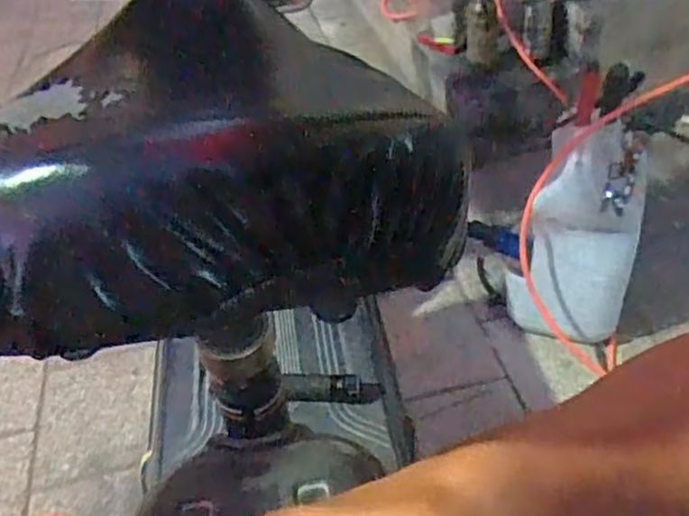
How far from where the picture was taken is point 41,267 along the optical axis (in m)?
0.203

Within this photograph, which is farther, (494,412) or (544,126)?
(544,126)

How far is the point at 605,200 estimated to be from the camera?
91.7 cm

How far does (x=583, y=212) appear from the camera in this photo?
92.9 cm

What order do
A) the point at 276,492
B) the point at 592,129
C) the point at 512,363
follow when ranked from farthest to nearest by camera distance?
the point at 512,363 → the point at 592,129 → the point at 276,492

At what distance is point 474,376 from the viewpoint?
103.8 cm

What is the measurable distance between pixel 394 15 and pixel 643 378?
1725 mm

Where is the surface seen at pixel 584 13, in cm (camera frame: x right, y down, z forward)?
(52.1, -53.0, 149.3)

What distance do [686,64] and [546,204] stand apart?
1.020 meters

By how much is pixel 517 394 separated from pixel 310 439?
65.5 cm

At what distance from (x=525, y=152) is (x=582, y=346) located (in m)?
0.517

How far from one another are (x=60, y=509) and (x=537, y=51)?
125.2 cm

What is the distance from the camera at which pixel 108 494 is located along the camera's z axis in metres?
0.960

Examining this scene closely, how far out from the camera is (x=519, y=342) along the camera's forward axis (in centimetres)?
108.7

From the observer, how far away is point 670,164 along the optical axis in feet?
4.680

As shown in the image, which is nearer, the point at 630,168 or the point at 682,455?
the point at 682,455

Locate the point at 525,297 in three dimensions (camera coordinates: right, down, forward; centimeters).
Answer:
(27.8, 6.0, 106.1)

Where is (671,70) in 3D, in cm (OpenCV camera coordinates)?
(79.9, -45.7, 168.4)

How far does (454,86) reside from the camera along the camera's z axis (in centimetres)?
144.1

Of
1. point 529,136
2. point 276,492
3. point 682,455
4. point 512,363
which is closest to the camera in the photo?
point 682,455

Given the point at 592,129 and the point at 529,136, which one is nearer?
the point at 592,129

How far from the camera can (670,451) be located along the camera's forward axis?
28.9 cm

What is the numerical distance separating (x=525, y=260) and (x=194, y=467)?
706 mm
